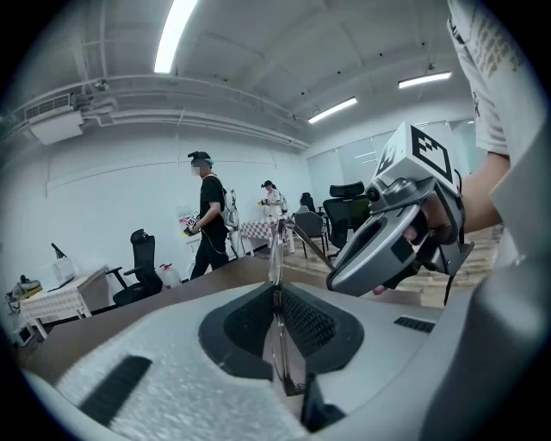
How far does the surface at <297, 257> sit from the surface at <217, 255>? 1.48 m or so.
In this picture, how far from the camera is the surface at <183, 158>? Close to 1.95 m.
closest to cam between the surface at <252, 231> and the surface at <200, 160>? the surface at <200, 160>
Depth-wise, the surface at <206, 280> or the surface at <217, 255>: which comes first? The surface at <206, 280>, it seems.
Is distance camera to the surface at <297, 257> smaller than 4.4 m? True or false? true
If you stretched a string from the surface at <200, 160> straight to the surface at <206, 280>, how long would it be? It's about 1.09 m.
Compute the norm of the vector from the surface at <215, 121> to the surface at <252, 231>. roughly 2.14 m
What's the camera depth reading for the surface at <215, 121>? Maybe 1.93 m.
